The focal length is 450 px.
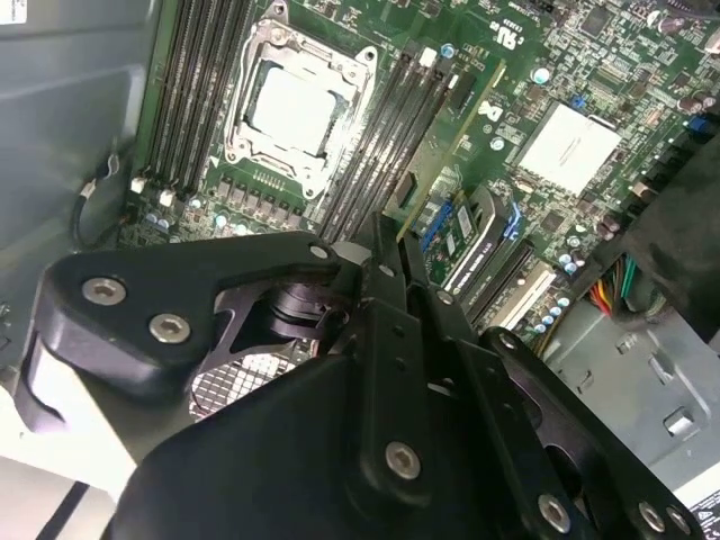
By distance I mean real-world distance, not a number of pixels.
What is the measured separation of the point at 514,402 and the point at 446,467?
0.073 feet

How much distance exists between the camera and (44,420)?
0.247ft

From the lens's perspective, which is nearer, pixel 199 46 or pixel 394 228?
pixel 394 228

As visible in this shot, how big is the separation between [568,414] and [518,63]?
217 mm

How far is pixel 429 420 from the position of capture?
7.3 centimetres

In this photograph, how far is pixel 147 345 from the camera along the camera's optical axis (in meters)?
0.07

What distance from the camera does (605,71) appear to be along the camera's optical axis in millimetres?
248

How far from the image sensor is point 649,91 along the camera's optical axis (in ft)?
0.82

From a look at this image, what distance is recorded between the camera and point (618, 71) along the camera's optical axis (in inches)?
9.74

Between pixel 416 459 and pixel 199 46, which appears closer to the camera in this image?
pixel 416 459

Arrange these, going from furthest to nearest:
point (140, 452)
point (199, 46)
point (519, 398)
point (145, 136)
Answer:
point (145, 136)
point (199, 46)
point (519, 398)
point (140, 452)

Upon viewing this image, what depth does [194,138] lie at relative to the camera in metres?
0.29

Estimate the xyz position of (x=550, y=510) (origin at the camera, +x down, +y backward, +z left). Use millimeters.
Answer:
(36, -66, -29)

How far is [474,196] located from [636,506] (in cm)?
20.8

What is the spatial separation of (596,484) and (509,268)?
0.778 ft

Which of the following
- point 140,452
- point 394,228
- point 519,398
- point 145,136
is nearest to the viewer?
point 140,452

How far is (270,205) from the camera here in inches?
12.01

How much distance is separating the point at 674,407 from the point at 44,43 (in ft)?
1.10

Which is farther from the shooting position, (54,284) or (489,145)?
(489,145)

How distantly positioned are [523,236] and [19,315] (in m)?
0.31

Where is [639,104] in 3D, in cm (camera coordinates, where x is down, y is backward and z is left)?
(-9.5, -25.5, -16.3)

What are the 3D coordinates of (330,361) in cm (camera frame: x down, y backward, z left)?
(1.8, -8.5, 0.5)

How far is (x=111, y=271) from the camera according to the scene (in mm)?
74
